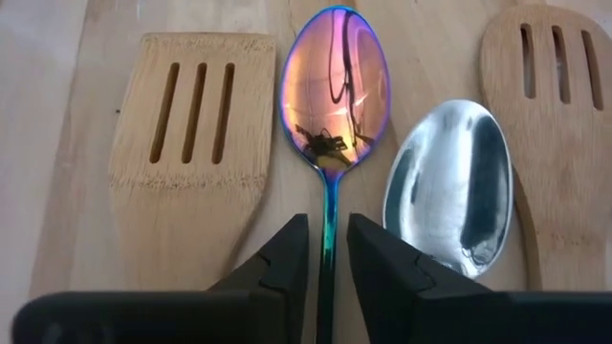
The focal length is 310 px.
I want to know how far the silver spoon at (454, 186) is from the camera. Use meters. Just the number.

0.100

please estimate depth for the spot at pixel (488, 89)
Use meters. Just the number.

0.115

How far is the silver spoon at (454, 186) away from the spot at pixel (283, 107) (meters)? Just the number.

0.066

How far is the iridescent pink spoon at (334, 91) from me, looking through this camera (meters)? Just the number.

0.118

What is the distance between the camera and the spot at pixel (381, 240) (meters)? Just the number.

0.083

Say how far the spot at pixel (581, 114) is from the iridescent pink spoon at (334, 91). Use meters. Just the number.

0.087

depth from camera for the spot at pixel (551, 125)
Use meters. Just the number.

0.107

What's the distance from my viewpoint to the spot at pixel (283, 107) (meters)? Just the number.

0.117

